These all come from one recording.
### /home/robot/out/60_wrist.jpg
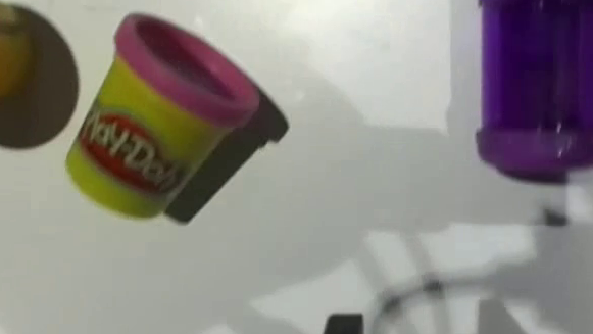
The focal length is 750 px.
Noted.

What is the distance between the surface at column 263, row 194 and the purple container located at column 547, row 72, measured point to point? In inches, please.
about 4.7 inches
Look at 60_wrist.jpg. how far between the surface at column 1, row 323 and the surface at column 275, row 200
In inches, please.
about 5.0 inches
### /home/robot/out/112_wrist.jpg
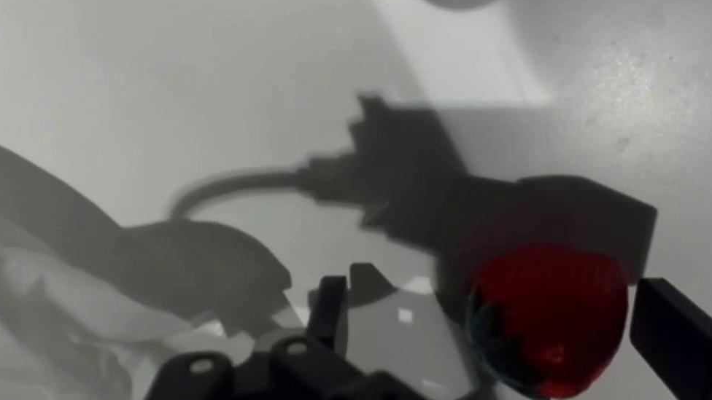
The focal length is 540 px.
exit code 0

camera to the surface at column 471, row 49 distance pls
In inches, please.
about 6.1 inches
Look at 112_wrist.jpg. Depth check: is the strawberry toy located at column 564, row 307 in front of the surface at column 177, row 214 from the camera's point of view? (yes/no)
yes
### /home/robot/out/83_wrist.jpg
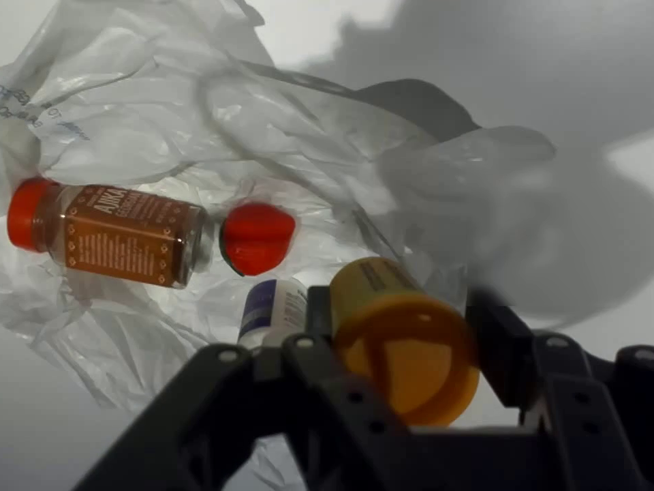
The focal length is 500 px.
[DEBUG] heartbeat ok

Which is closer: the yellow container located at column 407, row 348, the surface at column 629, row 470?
the surface at column 629, row 470
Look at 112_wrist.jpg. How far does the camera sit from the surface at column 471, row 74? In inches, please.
about 6.2 inches
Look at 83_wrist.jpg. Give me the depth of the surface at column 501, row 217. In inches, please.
about 10.5 inches
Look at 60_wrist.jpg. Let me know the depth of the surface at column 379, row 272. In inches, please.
about 11.2 inches
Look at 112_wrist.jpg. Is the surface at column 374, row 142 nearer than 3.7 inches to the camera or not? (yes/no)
no
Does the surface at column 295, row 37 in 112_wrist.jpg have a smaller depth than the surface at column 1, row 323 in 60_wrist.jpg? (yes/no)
yes
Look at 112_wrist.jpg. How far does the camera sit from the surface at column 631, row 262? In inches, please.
about 6.7 inches
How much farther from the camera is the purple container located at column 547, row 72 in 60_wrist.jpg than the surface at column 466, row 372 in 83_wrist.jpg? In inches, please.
2.7 inches
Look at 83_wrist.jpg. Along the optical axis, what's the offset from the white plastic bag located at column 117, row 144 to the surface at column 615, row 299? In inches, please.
about 3.2 inches
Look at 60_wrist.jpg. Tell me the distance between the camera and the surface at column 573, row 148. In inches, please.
about 8.8 inches
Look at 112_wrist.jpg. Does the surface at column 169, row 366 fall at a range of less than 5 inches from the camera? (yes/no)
yes
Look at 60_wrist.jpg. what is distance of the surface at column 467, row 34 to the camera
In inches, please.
about 10.6 inches
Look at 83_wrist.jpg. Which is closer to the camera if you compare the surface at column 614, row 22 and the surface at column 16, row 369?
the surface at column 614, row 22
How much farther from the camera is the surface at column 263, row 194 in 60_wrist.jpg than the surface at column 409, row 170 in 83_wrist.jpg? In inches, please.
2.2 inches
